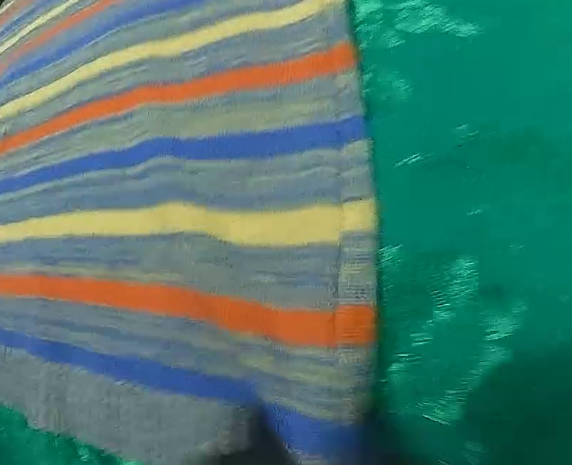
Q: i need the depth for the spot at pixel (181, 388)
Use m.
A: 0.109 metres
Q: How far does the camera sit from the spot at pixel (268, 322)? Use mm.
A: 100 millimetres
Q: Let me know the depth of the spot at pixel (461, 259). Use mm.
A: 87 millimetres
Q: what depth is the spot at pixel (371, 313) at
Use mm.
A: 90 millimetres
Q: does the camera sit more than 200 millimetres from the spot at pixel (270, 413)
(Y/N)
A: N
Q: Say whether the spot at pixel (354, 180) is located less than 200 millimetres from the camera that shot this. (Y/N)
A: Y
